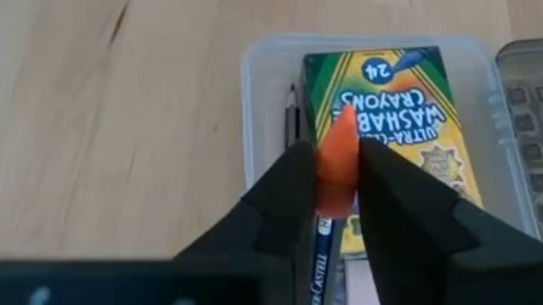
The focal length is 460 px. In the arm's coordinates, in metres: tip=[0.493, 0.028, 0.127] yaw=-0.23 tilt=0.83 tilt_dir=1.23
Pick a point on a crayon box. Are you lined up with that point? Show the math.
Crayon box: pixel (388, 80)
Spot straight below the gripper: (339, 164)
Gap right in the image ≈ 0.048 m
Gap up in the image ≈ 0.074 m
Image right, in the arm's axes = (cos(yaw), sin(yaw)) = (cos(-0.23), sin(-0.23)) = (0.974, -0.228)
Image up, in the arm's axes = (-sin(yaw), cos(yaw)) = (0.228, 0.974)
Move = gap right · image right + gap up · image up = 0.048 · (0.974, -0.228) + 0.074 · (0.228, 0.974) = (0.064, 0.061) m
Goal = tip + move = (0.493, 0.028) + (0.064, 0.061) = (0.557, 0.089) m
Length of the move = √(0.064² + 0.061²) = 0.088 m
Lined up (within 0.02 m)? 0.088 ≥ 0.02, so no
